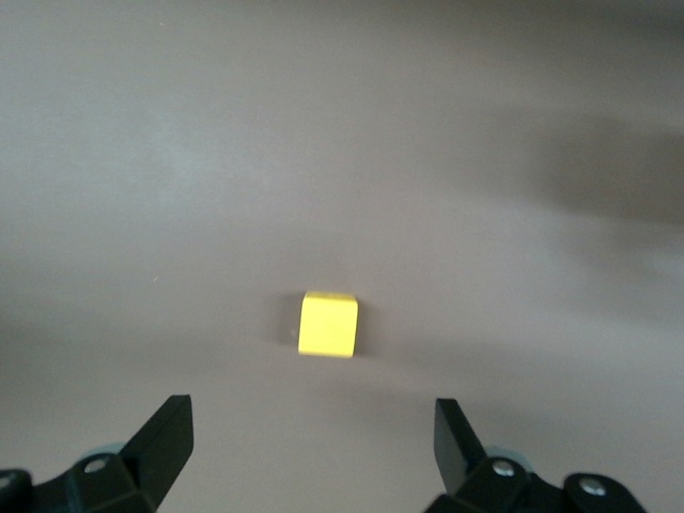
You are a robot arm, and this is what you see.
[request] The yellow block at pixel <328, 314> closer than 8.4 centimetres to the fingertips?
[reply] no
